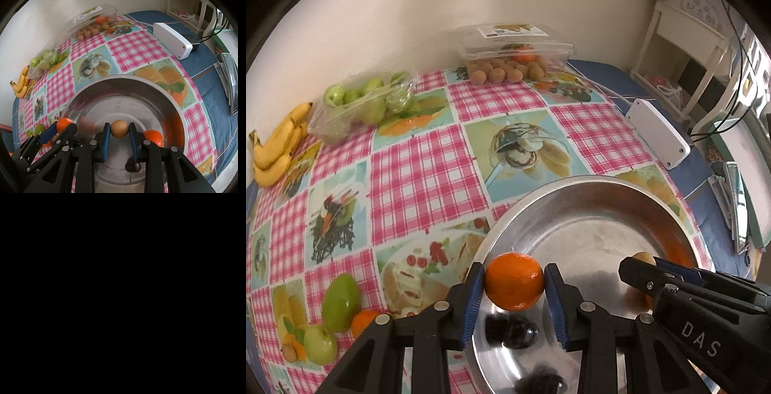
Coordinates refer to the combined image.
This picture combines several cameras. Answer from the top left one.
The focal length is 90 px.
depth of the small tan round fruit located at (119, 128): 10.8 centimeters.
the dark plum-like fruit located at (133, 166) observed depth: 11.8 centimeters.
more distant: pixel (142, 70) or pixel (141, 88): Pixel (142, 70).
pixel (87, 40) vs pixel (179, 79) nearer camera: Pixel (179, 79).
nearer the camera, pixel (127, 85) or pixel (89, 152): Pixel (89, 152).
camera range to pixel (58, 59): 26.9 centimeters.
Euclidean the small tan round fruit located at (119, 128)–pixel (87, 40): 30.6 centimeters.
